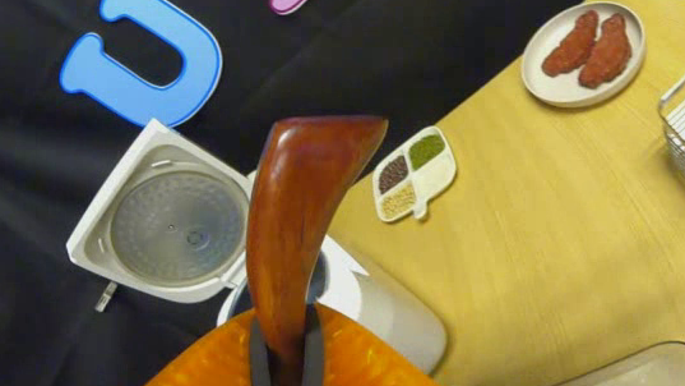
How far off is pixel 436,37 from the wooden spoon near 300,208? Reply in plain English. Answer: The distance of the wooden spoon near 300,208 from pixel 436,37 is about 718 millimetres.
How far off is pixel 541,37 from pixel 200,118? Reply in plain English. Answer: The distance of pixel 200,118 from pixel 541,37 is about 669 millimetres.
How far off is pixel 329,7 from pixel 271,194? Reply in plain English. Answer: The distance of pixel 271,194 from pixel 329,7 is about 669 millimetres.
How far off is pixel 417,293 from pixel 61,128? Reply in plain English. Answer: The distance of pixel 61,128 from pixel 417,293 is about 820 millimetres.
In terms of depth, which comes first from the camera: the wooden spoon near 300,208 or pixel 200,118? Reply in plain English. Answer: Of the wooden spoon near 300,208 and pixel 200,118, the camera is closer to the wooden spoon near 300,208.
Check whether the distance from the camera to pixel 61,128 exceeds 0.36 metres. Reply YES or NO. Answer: YES
